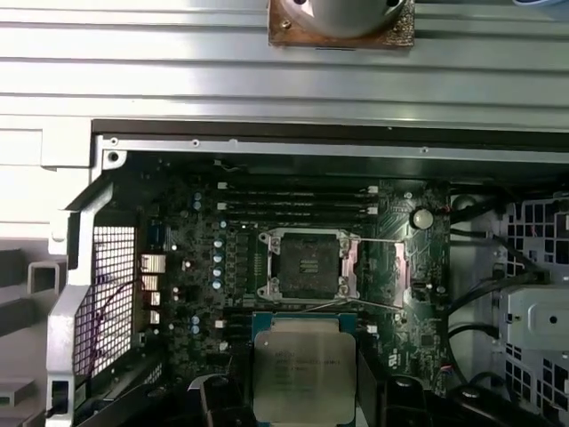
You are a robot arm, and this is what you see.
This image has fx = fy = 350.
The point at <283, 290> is 20 millimeters above the table.
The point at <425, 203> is 20 millimeters above the table.
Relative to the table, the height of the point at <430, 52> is 0 millimeters.
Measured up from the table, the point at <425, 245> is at 17 millimeters.
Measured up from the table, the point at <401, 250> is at 22 millimeters.
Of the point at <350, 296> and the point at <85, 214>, the point at <85, 214> is higher.
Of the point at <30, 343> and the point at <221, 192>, the point at <221, 192> is higher.
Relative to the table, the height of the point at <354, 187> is 22 millimeters.
